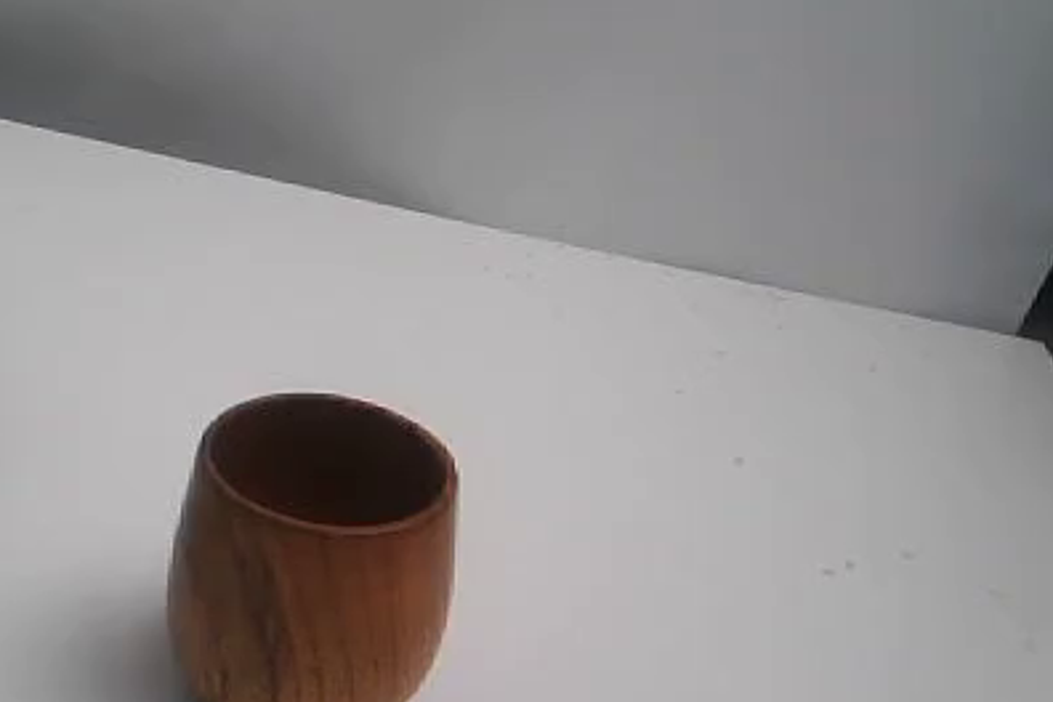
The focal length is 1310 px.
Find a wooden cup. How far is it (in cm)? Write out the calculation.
Location: (323, 636)
Edge pixels: (178, 543), (449, 597)
Span in the image = √((449 − 178)² + (597 − 543)²) = 276 px
Actual span ≈ 7.1 cm
Distance from the camera = focal length × actual span ÷ span in the image = 1310 × 7.1 ÷ 276 = 33.7 cm
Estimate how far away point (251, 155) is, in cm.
70.8
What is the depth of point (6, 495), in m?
0.430
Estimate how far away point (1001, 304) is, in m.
0.702
